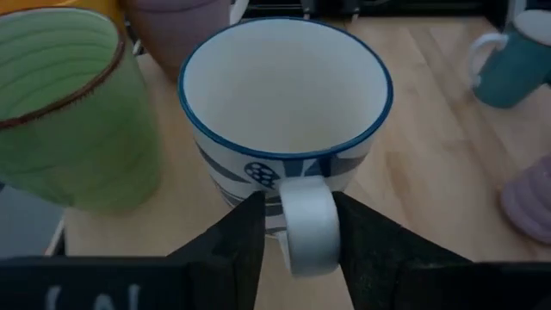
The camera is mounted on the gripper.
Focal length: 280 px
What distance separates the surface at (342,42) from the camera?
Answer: 0.129 m
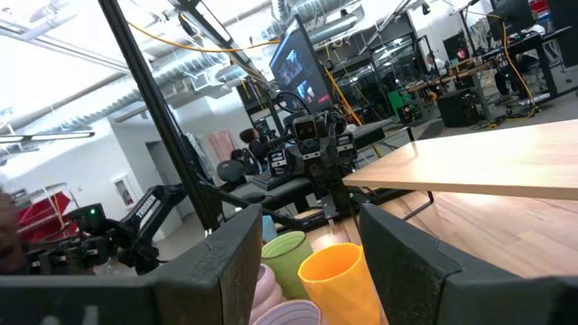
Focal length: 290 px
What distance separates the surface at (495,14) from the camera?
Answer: 3.790 m
